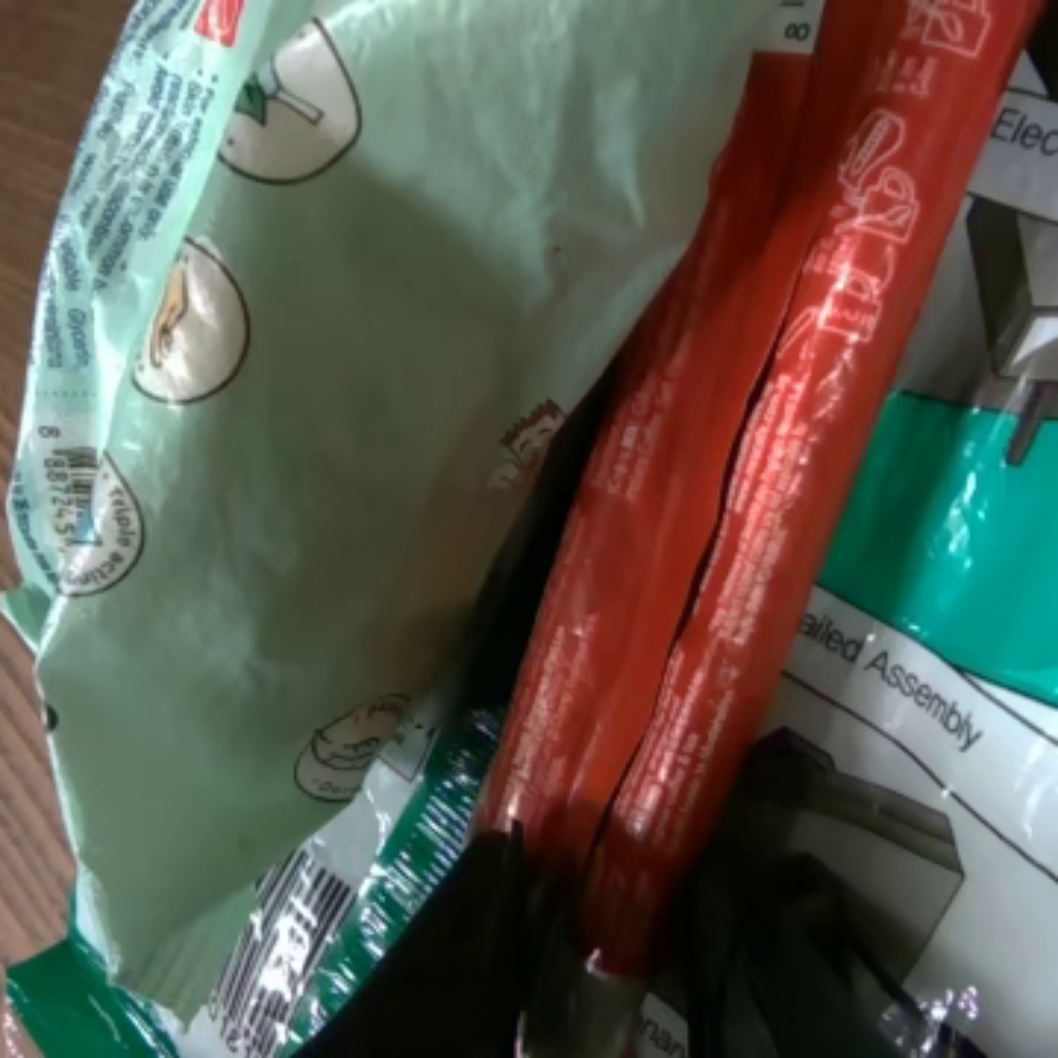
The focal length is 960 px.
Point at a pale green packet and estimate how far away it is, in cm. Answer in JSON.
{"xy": [368, 236], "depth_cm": 6.8}
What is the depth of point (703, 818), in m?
0.085
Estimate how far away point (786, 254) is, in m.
0.078
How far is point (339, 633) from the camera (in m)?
0.084
